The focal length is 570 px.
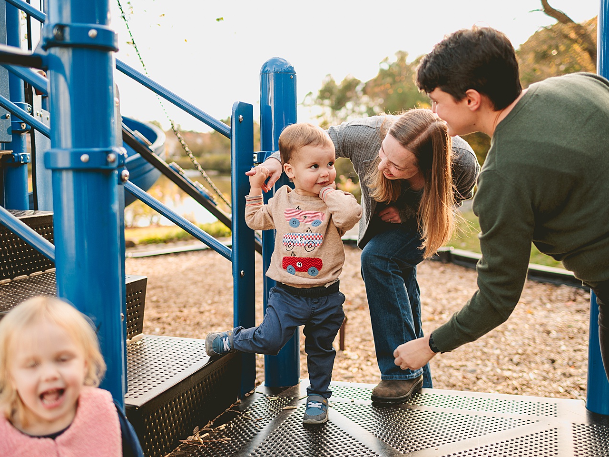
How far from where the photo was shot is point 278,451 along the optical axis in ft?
6.44

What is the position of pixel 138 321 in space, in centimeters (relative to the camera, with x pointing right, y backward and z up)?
(-71, -245, -40)

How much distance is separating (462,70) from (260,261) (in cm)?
602

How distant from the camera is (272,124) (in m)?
2.48

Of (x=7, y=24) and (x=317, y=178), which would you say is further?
(x=7, y=24)

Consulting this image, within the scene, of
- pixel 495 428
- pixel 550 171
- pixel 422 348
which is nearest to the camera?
pixel 550 171

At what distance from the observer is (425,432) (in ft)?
6.94

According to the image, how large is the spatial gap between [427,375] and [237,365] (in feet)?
2.89

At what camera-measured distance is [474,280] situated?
20.0 ft

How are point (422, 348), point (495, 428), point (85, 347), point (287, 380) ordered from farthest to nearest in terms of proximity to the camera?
point (287, 380) > point (495, 428) > point (422, 348) > point (85, 347)

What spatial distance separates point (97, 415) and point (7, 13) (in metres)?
3.20

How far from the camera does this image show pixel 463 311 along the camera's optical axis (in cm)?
171

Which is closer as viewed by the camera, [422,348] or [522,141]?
[522,141]

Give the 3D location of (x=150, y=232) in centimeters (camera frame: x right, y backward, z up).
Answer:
(-266, -987, -7)

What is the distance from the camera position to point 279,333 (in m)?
2.15

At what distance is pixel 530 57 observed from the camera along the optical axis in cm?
762

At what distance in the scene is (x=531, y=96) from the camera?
1559 millimetres

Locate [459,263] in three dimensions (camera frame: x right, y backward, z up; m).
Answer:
(1.84, -6.81, -0.42)

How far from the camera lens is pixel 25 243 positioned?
256 centimetres

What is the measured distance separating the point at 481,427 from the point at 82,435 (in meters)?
1.48

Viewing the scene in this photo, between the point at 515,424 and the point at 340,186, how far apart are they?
30.0ft

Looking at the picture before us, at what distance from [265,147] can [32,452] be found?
1590 mm

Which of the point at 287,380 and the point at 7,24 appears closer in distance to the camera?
the point at 287,380
